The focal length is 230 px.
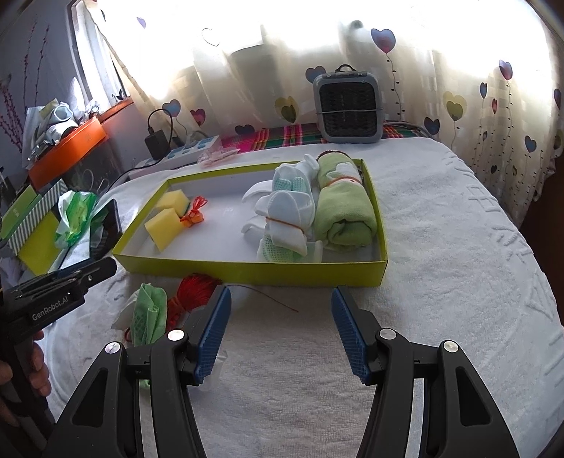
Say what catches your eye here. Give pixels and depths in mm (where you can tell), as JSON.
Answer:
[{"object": "red string coil", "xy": [196, 285]}, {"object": "lime-green shallow box", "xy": [243, 271], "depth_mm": 171}, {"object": "rolled green towel", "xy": [343, 211], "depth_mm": 169}, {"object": "small grey heater", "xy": [349, 109], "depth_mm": 328}]

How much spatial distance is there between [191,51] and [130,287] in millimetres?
460

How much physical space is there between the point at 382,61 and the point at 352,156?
0.987 feet

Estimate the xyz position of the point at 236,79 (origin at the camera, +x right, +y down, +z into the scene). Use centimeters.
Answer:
(-9.5, -32.1, 39.9)

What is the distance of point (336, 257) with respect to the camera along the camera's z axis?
18.7cm

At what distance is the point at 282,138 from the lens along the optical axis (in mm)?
457

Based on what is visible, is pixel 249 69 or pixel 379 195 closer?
pixel 379 195

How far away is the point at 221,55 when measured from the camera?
35.1cm

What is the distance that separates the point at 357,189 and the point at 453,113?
1.584ft

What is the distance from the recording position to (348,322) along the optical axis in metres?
0.085

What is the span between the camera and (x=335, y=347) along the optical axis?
0.452 feet

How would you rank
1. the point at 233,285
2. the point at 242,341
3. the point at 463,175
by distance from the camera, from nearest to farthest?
the point at 242,341 → the point at 233,285 → the point at 463,175

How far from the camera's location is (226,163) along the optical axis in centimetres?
38.7

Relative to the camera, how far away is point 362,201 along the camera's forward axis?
0.574 ft

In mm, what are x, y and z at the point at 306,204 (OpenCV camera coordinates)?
(19, -18, 171)

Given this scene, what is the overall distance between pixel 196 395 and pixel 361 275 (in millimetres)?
152

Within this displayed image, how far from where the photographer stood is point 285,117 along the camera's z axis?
0.493 metres

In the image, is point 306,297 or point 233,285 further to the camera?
point 233,285
